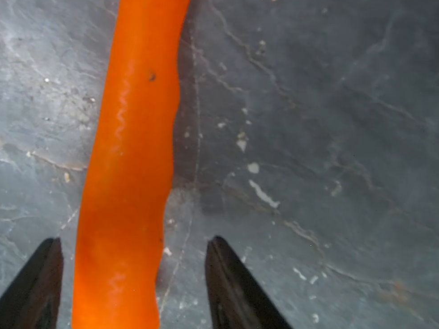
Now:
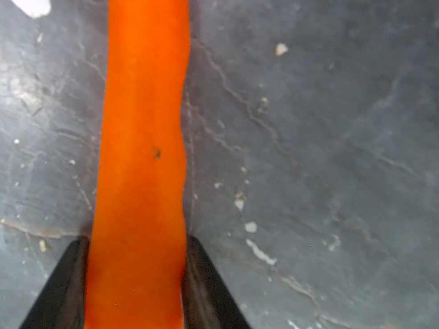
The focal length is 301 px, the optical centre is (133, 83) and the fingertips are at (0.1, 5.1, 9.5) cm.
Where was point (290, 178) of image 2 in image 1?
[289, 120]
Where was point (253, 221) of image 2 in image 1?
[255, 162]
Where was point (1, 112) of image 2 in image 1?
[34, 53]
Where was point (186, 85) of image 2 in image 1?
[191, 27]
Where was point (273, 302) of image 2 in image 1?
[277, 246]
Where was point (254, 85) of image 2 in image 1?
[252, 29]
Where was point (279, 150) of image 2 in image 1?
[277, 92]
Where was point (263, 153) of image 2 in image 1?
[262, 94]
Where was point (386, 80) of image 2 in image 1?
[380, 24]
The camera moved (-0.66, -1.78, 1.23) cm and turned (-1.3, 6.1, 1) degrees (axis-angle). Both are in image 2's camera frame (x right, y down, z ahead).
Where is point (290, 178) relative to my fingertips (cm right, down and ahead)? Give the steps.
Match in image 1: (289, 120)
Lens distortion: small
With the camera's turn undone = (289, 120) rotated by (1.3, -6.1, -1) degrees = (251, 109)
Shift in y = 109 − 178 = -69 px
Pixels from centre = 109 − 83 = 26 px
Depth = (focal length × move down − pixels from centre × move ahead) ÷ shift = (301 × (-1.78) − 26 × 1.23) ÷ (-69) = (-535.78 − 31.98) ÷ (-69) = -567.76 ÷ (-69) = 8.2 cm
Right of the camera ≈ 4.3 cm
Down from the camera ≈ 2.4 cm
From the fingertips = (right, down, depth) − fingertips = (4.3, 2.4, 8.2) − (0.1, 5.1, 9.5) = (4.2, -2.7, -1.3) cm
Would closing now pinch that exact spot? no
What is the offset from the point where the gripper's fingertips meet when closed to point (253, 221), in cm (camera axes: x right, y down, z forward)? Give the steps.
Match in image 1: (255, 162)
Lens distortion: small
With the camera's turn undone = (255, 162) rotated by (1.3, -6.1, -1) degrees = (220, 150)
Shift in y = 150 − 221 = -71 px
Pixels from centre = 150 − 83 = 67 px
Depth = (focal length × move down − pixels from centre × move ahead) ÷ shift = (301 × (-1.78) − 67 × 1.23) ÷ (-71) = (-535.78 − 82.41) ÷ (-71) = -618.19 ÷ (-71) = 8.7 cm
Right of the camera ≈ 3.5 cm
Down from the camera ≈ 3.7 cm
From the fingertips = (right, down, depth) − fingertips = (3.5, 3.7, 8.7) − (0.1, 5.1, 9.5) = (3.4, -1.4, -0.8) cm
Would closing now pinch that exact spot? maybe
